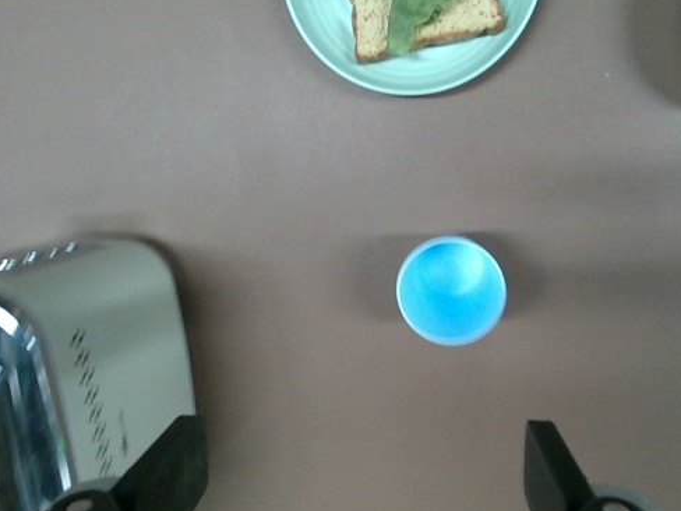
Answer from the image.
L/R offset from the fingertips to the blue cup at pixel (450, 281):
Right 51 millimetres
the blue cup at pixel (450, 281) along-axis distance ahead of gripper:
292 millimetres
